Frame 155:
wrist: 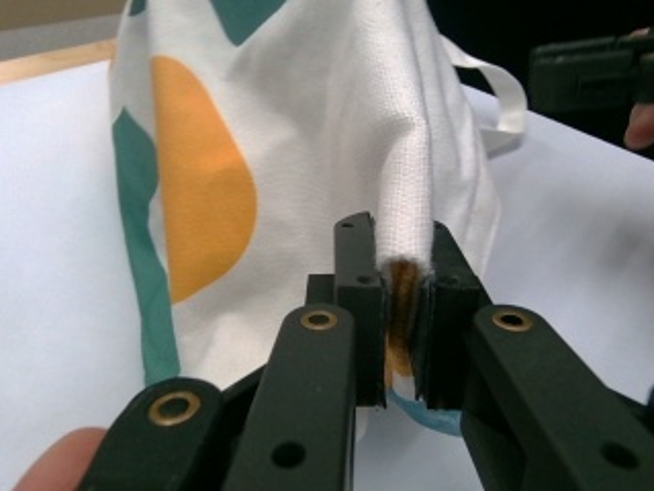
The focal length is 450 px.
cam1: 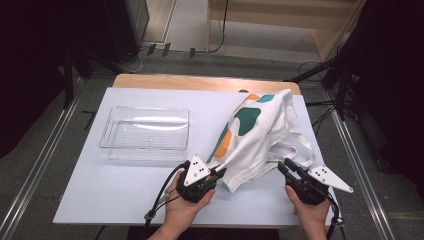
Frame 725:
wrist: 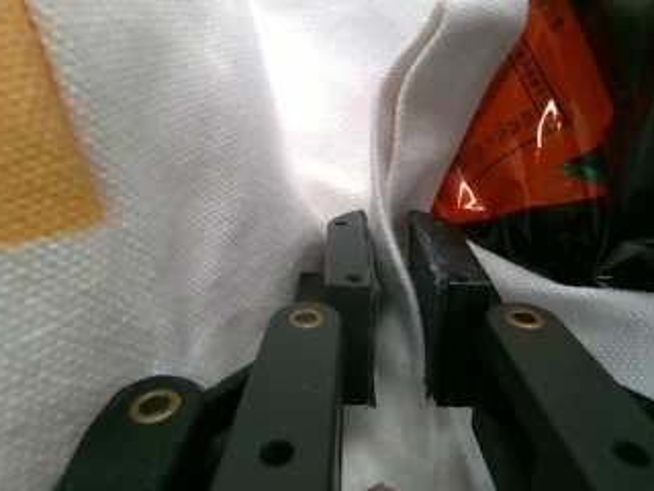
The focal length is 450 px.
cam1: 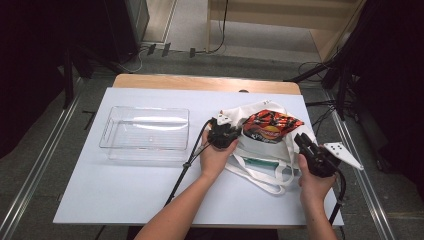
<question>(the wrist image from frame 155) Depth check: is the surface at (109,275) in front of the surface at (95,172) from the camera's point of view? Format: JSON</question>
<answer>{"answer": true}</answer>
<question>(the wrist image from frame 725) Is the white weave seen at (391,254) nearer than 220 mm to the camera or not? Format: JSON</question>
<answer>{"answer": true}</answer>
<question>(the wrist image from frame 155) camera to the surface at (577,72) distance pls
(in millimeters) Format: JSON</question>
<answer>{"answer_mm": 206}</answer>
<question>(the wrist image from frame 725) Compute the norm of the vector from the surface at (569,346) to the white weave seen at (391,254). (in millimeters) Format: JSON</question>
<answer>{"answer_mm": 42}</answer>
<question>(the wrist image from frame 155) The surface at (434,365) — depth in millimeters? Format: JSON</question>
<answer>{"answer_mm": 84}</answer>
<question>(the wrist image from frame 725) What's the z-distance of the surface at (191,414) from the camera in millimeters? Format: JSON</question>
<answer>{"answer_mm": 55}</answer>
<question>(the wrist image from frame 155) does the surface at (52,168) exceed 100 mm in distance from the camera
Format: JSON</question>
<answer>{"answer": true}</answer>
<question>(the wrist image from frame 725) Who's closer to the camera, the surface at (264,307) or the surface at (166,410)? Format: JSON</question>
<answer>{"answer": "surface at (166,410)"}</answer>
